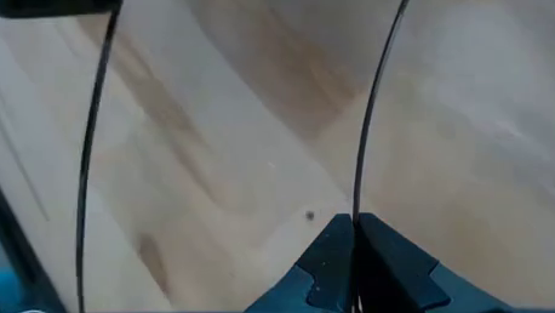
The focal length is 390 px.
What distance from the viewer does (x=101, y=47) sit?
0.646 feet

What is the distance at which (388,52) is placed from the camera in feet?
0.43

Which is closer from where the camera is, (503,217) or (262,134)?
(503,217)

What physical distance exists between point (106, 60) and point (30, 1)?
101 mm

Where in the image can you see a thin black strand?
(377,80)

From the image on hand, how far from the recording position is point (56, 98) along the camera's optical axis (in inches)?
8.27

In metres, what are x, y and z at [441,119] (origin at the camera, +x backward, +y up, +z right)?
(-0.120, 0.012, 0.052)

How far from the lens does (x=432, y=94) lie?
0.401 feet

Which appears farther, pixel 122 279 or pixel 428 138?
pixel 122 279

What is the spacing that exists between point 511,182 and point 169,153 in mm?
131

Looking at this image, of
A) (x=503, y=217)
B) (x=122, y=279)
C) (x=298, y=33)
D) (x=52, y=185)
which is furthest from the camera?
(x=52, y=185)

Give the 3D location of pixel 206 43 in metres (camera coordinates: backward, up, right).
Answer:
(-0.167, 0.047, -0.029)

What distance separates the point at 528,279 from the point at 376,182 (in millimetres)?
53

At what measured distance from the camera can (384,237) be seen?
0.280 feet

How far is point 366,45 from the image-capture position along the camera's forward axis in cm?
13.4

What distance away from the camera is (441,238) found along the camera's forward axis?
0.385 ft

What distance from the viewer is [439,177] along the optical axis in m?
0.12

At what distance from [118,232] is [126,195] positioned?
0.02m
